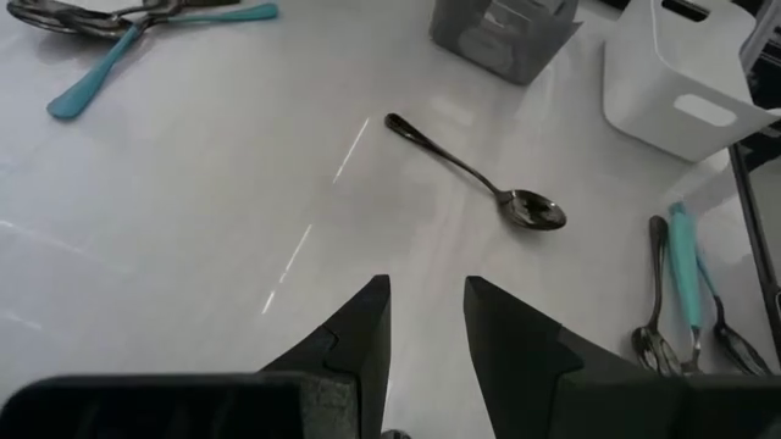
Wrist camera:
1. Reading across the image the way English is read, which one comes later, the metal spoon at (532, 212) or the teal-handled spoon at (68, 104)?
The metal spoon
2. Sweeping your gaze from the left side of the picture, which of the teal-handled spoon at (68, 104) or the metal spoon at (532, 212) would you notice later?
The metal spoon
